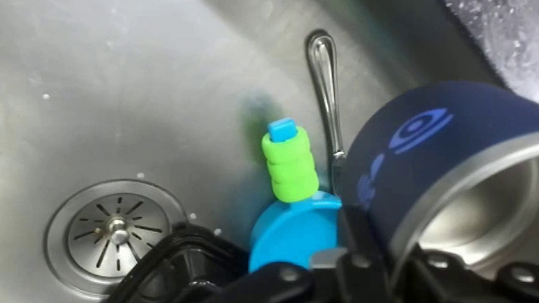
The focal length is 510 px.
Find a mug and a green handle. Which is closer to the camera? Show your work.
Mug: pixel (454, 128), depth ≈ 13.9 cm
Green handle: pixel (292, 166), depth ≈ 37.7 cm
Compare the depths: 13.9 < 37.7
Closer: mug
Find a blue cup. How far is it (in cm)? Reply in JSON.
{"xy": [292, 231], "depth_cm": 44.4}
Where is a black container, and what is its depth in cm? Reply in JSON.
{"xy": [171, 282], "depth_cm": 41.2}
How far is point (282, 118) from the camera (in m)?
0.41
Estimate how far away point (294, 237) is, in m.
0.45
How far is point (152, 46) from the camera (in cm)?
34.4
